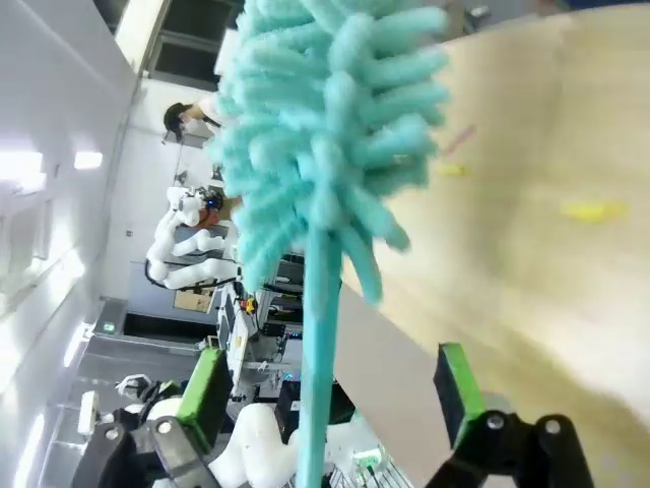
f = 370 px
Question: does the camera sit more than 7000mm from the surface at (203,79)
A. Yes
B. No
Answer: B.

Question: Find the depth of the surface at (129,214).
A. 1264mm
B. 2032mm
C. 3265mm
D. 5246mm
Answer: D.

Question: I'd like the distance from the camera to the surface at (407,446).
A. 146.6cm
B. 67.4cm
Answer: B.

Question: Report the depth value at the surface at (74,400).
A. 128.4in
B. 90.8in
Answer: A.

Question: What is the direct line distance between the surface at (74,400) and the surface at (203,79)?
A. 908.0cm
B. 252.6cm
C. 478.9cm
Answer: C.

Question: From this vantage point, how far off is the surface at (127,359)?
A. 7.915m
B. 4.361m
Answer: B.

